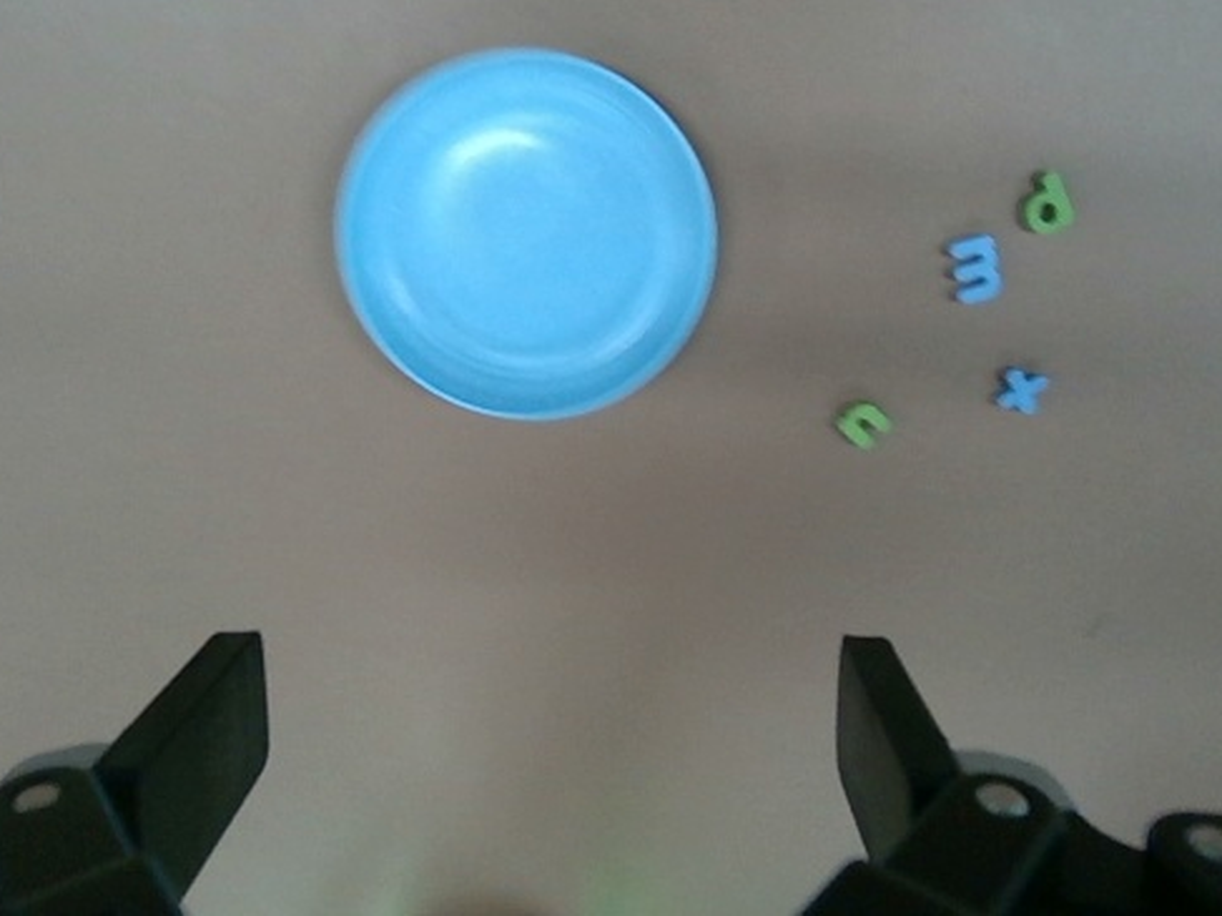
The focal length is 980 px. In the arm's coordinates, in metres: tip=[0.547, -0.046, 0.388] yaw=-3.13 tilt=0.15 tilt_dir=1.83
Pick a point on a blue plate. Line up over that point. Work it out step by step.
Blue plate: at (525, 234)
Where the gripper would land: (568, 274)
Gap right in the image ≈ -0.023 m
Gap up in the image ≈ 0.023 m
Image right, in the arm's axes = (cos(yaw), sin(yaw)) = (cos(-3.13), sin(-3.13)) = (-1.000, -0.012)
Image up, in the arm's axes = (-sin(yaw), cos(yaw)) = (0.012, -1.000)
Move = gap right × image right + gap up × image up = -0.023 × (-1.000, -0.012) + 0.023 × (0.012, -1.000) = (0.023, -0.023) m
Goal = tip + move = (0.547, -0.046) + (0.023, -0.023) = (0.570, -0.069) m
Distance to move = √(0.023² + (-0.023)²) = 0.033 m
Already lined up (within 0.02 m)? 0.033 ≥ 0.02, so no
